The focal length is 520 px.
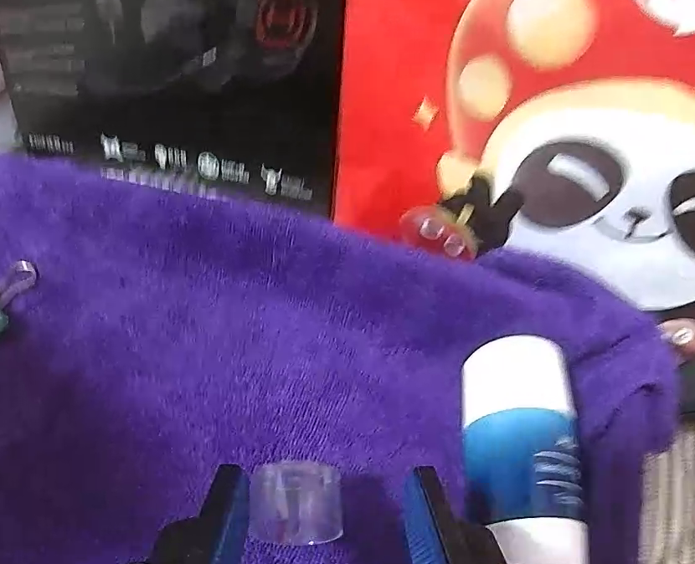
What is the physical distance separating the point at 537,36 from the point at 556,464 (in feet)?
0.420

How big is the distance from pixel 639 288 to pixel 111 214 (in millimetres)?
221

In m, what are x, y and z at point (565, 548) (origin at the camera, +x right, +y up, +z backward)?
(0.058, -0.068, -0.112)

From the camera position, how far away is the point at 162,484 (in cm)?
15.0

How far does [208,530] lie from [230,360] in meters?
0.102

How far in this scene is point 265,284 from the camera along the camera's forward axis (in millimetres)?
200

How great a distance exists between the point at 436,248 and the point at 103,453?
0.148 meters

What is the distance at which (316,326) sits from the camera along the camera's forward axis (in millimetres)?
195

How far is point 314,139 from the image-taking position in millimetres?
217

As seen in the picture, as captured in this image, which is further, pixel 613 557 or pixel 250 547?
pixel 250 547

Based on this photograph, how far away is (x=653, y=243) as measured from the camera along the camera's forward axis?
165 mm

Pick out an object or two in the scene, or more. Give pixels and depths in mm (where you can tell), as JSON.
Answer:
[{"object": "clear cap", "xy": [296, 501]}, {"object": "tube", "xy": [522, 449], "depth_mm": 134}]

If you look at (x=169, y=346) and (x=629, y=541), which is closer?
(x=629, y=541)

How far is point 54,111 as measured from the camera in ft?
0.817

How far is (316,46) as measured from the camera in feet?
0.610

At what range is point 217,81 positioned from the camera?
0.210 metres

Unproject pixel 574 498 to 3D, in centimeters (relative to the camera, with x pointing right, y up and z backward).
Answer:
(6.5, -5.9, -12.5)

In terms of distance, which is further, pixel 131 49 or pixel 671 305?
pixel 131 49
